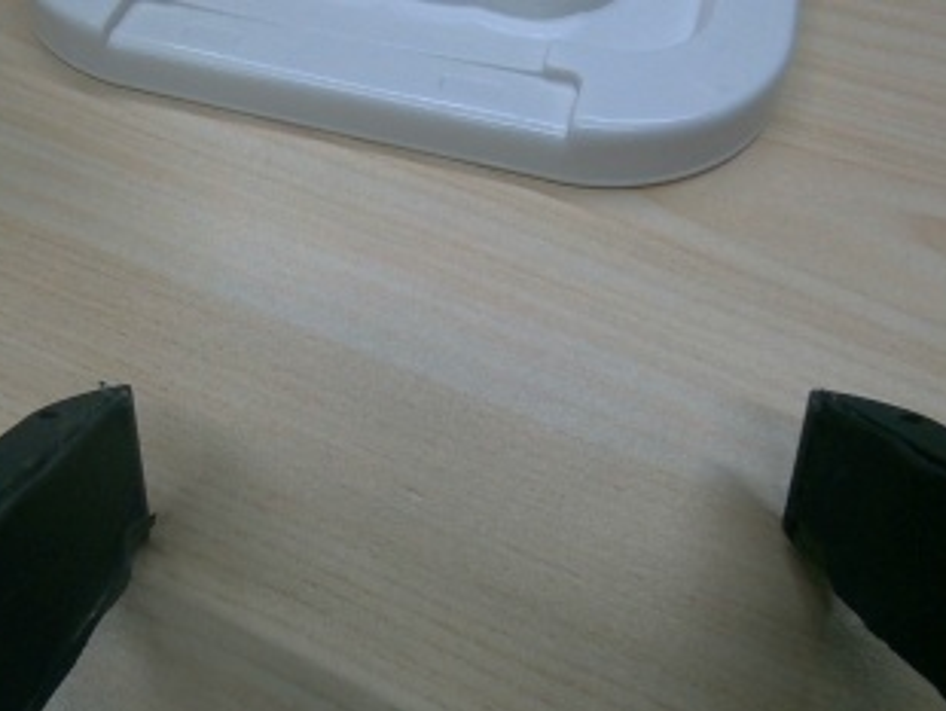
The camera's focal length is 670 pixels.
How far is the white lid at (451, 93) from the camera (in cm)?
13.1
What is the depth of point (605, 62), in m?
0.12
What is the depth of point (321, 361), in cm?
10.9
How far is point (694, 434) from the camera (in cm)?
10.3
